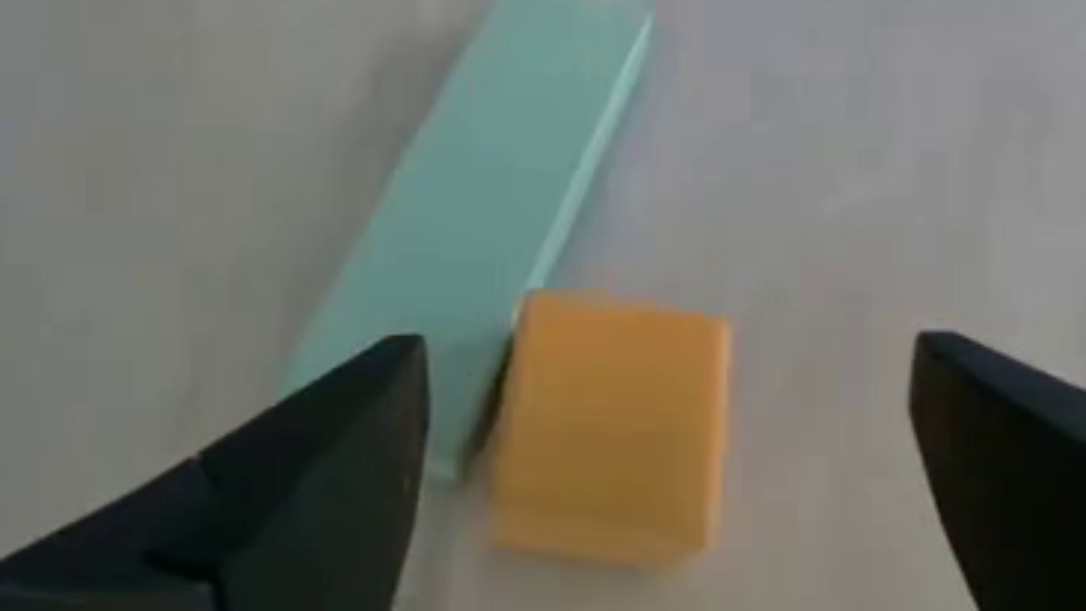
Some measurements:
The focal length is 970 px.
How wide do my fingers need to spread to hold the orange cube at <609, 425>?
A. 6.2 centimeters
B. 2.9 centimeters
B.
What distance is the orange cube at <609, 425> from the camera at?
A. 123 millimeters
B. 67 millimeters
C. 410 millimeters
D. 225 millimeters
A.
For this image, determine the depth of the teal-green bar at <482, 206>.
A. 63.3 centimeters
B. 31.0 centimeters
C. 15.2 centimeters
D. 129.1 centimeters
C.
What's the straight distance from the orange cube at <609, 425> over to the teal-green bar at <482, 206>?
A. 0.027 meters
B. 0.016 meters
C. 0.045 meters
C.
